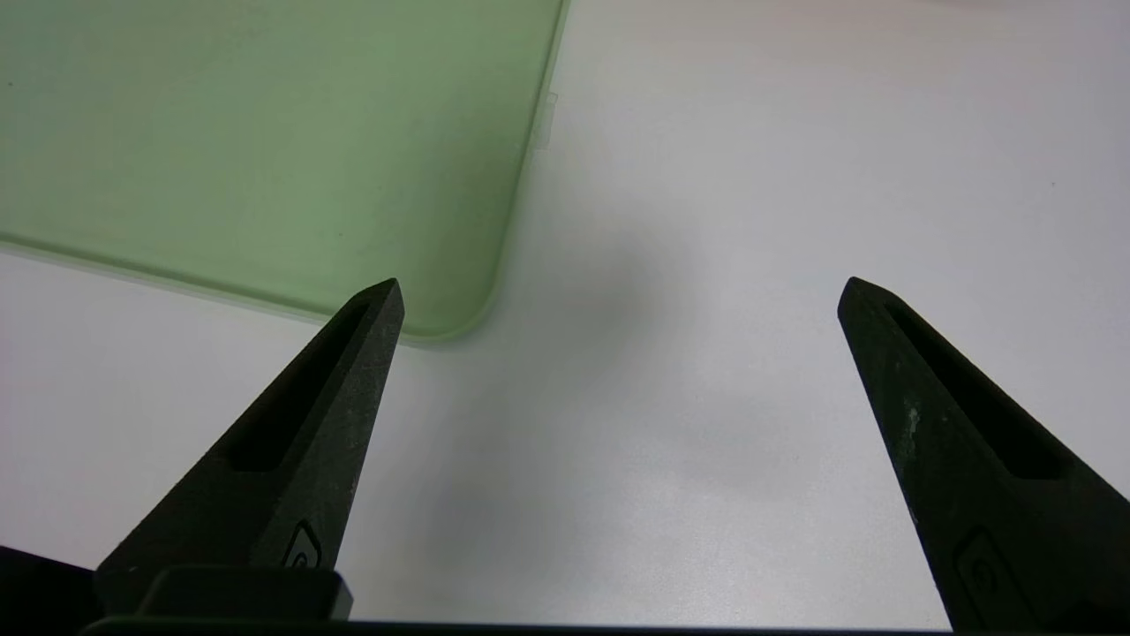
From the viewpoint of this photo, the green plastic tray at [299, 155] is 0.297 m away.
